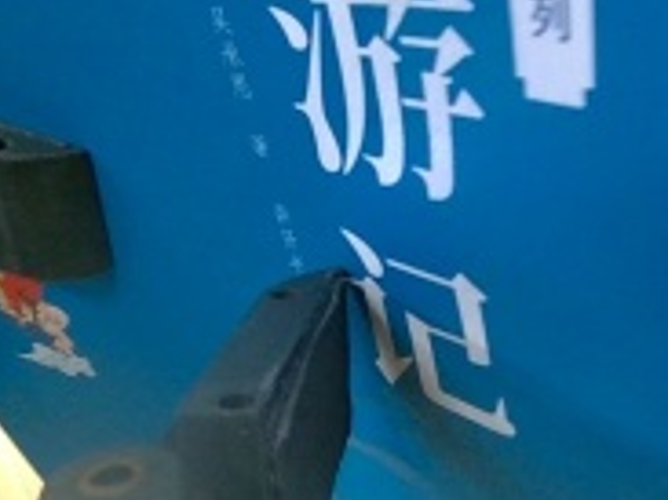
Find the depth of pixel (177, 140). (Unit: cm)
Close to 11.6 cm.
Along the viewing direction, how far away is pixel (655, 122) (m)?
0.073 m, roughly.
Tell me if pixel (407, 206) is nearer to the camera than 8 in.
Yes
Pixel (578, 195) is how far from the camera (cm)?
Looks like 8.2 cm.
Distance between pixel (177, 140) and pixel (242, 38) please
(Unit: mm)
They're about 23 mm apart.
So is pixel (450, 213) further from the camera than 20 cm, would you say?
No
